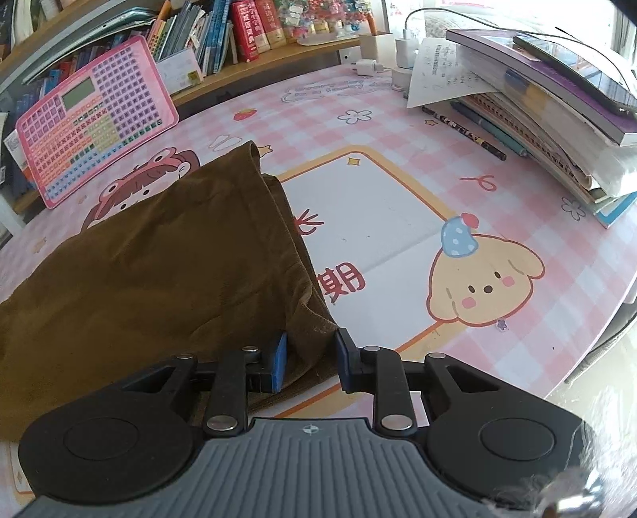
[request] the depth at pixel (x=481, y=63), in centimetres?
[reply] 22.3 cm
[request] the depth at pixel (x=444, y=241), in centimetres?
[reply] 20.3 cm
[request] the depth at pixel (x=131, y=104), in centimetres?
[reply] 40.8 cm
